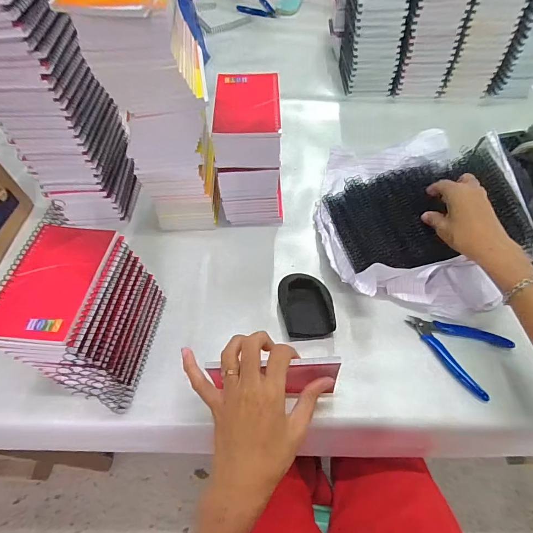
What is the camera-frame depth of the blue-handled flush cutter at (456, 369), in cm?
42.2
